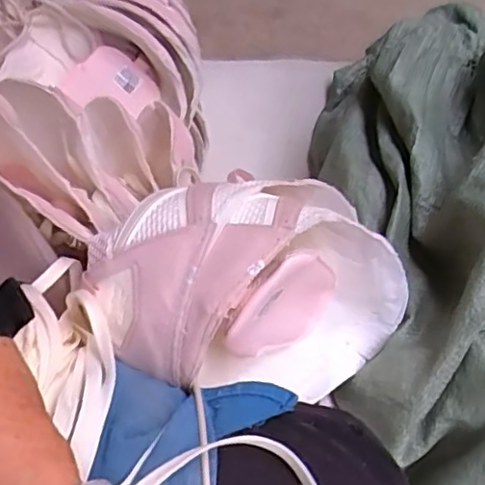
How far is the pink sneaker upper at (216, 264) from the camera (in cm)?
42.6
